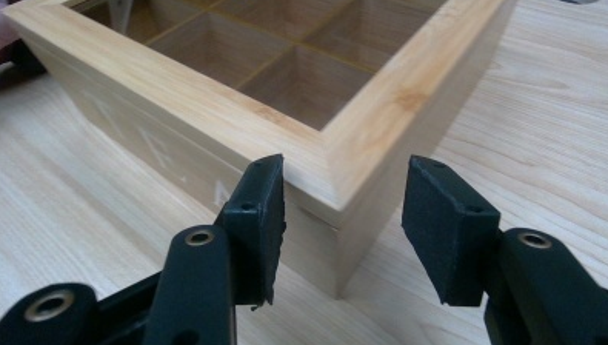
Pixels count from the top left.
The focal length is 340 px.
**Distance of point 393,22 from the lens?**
Looks like 20.8cm.

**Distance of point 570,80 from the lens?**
Looks like 25.4cm.

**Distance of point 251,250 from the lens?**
Looks like 7.3cm.

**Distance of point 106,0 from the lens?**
Looks like 21.7cm.

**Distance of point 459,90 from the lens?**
Looks like 19.0cm.

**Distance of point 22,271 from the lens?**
Looks like 19.0cm.

